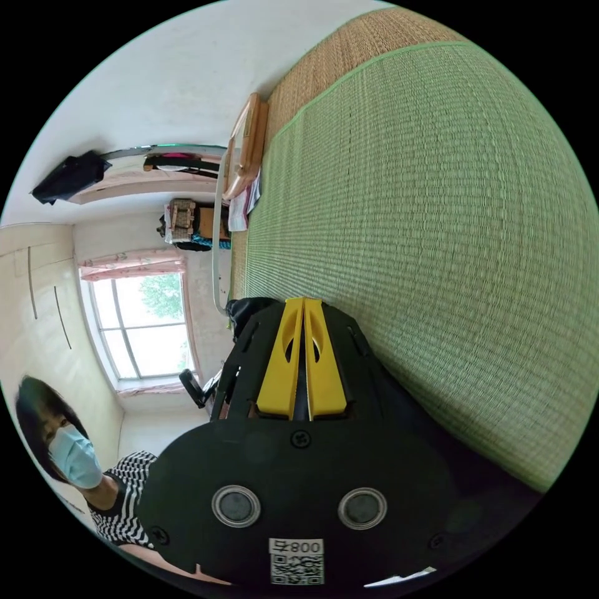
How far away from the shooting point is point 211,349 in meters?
3.34

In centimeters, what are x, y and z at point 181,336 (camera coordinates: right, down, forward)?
(-255.2, 64.5, 315.0)

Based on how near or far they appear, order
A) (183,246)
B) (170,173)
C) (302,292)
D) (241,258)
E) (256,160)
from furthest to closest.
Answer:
(183,246), (170,173), (241,258), (256,160), (302,292)

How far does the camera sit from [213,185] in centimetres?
163.9

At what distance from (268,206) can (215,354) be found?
3707 mm

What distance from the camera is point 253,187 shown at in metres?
0.51

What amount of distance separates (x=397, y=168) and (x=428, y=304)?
0.14 m

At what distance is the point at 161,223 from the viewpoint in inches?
74.06

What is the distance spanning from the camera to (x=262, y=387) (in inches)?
2.60

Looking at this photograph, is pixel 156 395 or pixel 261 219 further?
pixel 156 395

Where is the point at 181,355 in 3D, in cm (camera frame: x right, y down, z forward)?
(-268.2, 110.1, 325.1)

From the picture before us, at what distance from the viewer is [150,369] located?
2976 millimetres

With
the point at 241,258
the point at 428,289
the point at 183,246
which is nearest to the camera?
the point at 428,289

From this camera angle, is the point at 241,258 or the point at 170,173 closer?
the point at 241,258

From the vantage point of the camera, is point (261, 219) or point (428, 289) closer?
point (428, 289)

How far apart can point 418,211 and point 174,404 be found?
4979mm

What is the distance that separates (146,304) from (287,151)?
3814mm

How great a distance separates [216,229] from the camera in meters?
0.82

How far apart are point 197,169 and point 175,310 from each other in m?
2.97

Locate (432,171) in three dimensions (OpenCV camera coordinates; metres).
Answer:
(0.117, -0.122, 0.106)

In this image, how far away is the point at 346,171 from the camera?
0.628 ft

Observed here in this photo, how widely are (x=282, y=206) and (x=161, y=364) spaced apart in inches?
173.91

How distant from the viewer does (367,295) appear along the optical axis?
0.19 meters
